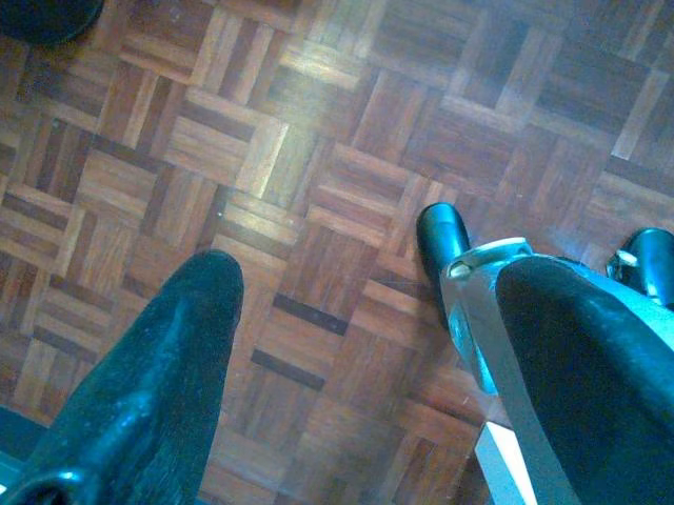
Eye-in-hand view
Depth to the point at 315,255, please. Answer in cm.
~67 cm
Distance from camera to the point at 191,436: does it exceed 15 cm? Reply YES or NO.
NO
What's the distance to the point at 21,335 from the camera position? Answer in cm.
~74 cm
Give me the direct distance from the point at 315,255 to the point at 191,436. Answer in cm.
~60 cm
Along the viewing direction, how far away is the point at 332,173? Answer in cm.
~65 cm
